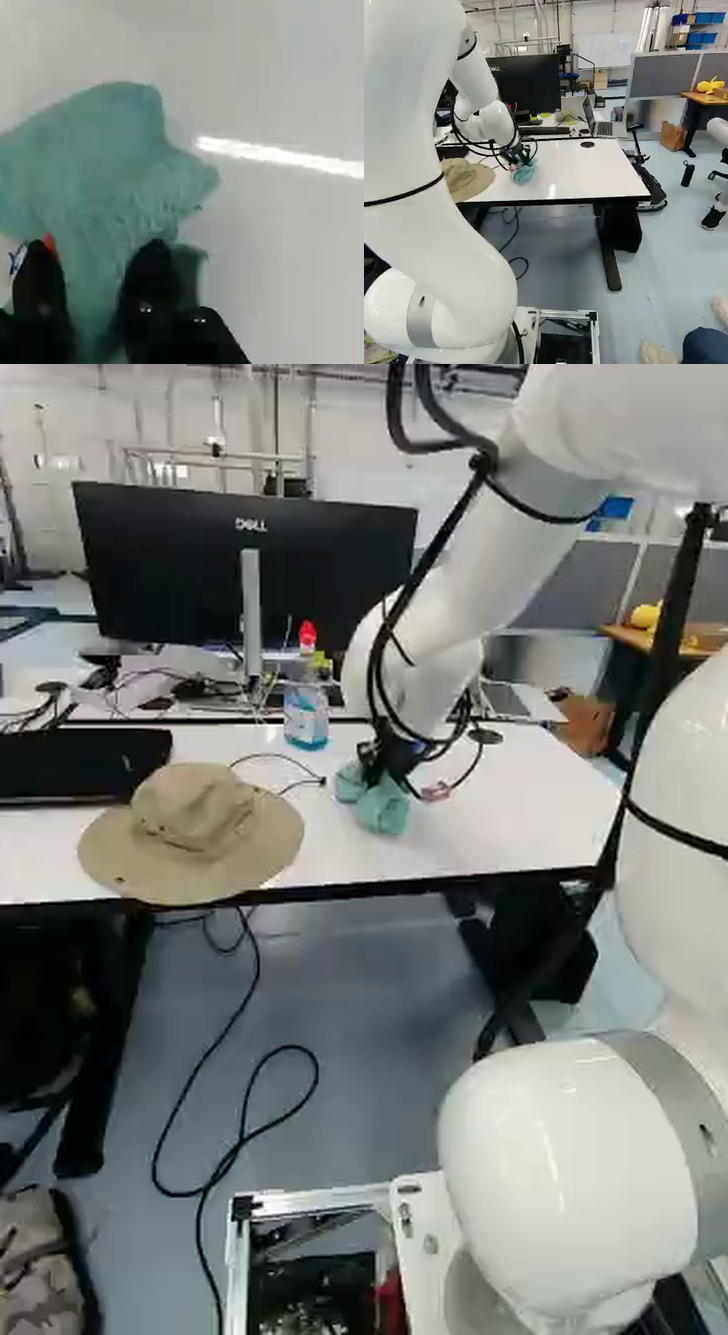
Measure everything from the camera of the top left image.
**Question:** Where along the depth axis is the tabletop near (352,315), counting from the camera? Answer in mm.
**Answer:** Roughly 266 mm

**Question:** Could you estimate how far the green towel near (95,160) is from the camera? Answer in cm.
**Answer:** Roughly 13.9 cm

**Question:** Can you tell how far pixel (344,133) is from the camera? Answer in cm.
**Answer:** Roughly 30.0 cm

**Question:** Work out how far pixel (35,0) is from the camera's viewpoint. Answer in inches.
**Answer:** Roughly 9.6 in

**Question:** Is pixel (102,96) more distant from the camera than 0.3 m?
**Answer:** No

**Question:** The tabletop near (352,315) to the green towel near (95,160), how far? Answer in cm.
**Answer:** Roughly 21.5 cm

